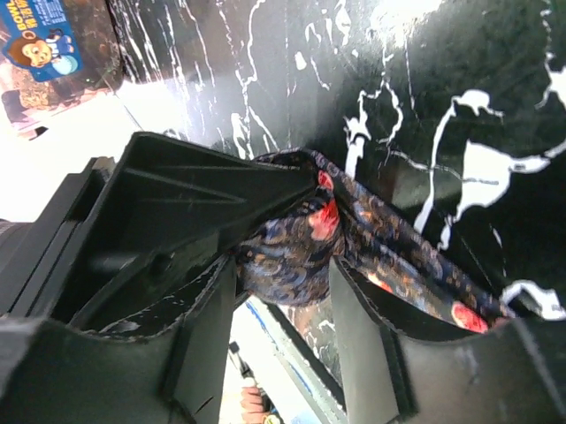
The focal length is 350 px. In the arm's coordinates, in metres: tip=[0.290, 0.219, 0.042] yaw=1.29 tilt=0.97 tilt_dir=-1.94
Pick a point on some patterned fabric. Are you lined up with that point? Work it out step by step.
Patterned fabric: pixel (347, 223)
Where the gripper would land if lowered straight down: (344, 226)
Gap right in the picture ≈ 0.004 m
Gap up in the picture ≈ 0.008 m
Picture right, in the arm's axes = (cos(yaw), sin(yaw)) = (cos(1.29), sin(1.29)) = (0.277, 0.961)
Picture up, in the arm's axes = (-sin(yaw), cos(yaw)) = (-0.961, 0.277)
Move = gap right * picture right + gap up * picture up = 0.004 * (0.277, 0.961) + 0.008 * (-0.961, 0.277) = (-0.007, 0.006) m
New position = tip + move = (0.290, 0.219) + (-0.007, 0.006) = (0.283, 0.225) m
Distance to move = sqrt((-0.007)^2 + 0.006^2) = 0.009 m
Lined up (within 0.02 m)? 0.009 < 0.02, so yes
